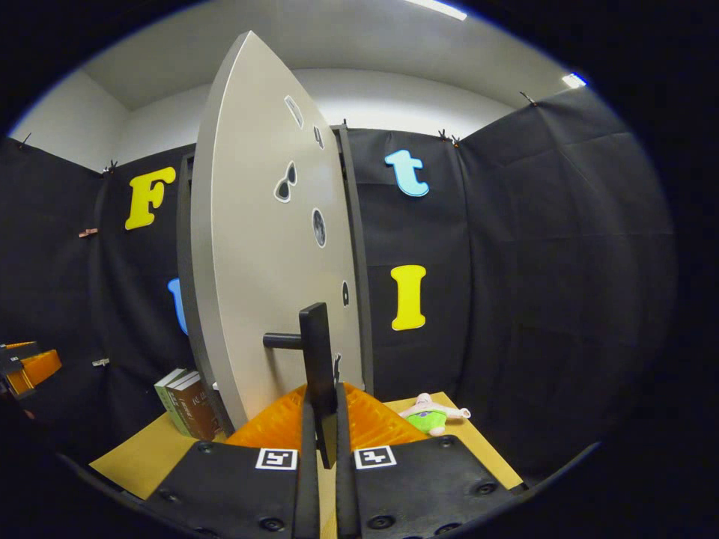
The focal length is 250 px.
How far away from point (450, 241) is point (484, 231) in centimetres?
18.5

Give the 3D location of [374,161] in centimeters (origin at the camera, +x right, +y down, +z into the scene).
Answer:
(8.5, -56.7, 102.0)

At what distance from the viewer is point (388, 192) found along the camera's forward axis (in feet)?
3.416

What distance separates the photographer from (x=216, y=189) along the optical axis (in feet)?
0.357

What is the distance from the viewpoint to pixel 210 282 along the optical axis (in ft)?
0.345

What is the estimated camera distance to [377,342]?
106.4 cm

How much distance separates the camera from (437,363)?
116.4 centimetres

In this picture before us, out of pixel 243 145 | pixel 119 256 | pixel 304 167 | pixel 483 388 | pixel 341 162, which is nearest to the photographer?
pixel 243 145

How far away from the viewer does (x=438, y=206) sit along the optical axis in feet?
3.695

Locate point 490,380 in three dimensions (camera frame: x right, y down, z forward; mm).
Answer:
(698, 619, 979)

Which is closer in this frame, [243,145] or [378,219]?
[243,145]

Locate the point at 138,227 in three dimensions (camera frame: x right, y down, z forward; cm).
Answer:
(-82.1, -19.2, 61.2)

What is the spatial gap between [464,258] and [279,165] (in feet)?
3.810

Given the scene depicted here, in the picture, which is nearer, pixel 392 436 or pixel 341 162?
pixel 392 436

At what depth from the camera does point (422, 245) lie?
1.102m

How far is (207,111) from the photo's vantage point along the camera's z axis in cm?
10.6

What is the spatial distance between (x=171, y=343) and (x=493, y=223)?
4.788 ft

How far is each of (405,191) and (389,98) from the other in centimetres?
75.7

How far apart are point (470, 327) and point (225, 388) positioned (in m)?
1.297

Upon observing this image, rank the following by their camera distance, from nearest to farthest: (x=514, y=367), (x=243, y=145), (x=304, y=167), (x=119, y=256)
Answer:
(x=243, y=145)
(x=304, y=167)
(x=119, y=256)
(x=514, y=367)

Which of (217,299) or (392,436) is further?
(217,299)

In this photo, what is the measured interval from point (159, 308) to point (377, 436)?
0.917 metres

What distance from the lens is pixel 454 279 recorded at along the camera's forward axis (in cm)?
115.6
